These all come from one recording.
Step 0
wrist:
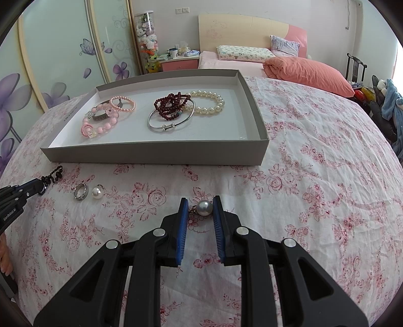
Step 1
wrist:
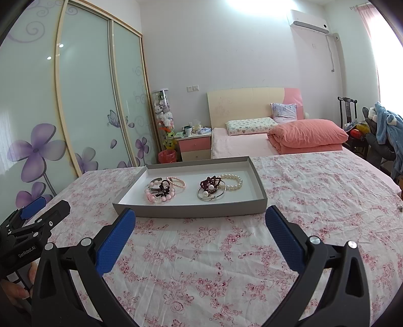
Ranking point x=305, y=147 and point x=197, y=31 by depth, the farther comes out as point x=197, y=31.
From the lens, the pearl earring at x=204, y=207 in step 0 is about 0.12m away.
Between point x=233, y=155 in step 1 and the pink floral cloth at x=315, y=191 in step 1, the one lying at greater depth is point x=233, y=155 in step 1.
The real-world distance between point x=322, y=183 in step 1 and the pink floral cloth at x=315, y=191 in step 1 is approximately 0.05m.
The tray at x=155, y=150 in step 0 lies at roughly 0.14m from the camera.
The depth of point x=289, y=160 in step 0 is 0.15m.
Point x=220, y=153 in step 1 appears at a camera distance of 1.40m.
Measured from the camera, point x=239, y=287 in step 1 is 0.15m away.
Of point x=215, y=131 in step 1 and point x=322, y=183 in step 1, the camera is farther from point x=215, y=131 in step 1.
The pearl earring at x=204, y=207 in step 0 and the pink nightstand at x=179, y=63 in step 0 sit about 1.91m from each other.
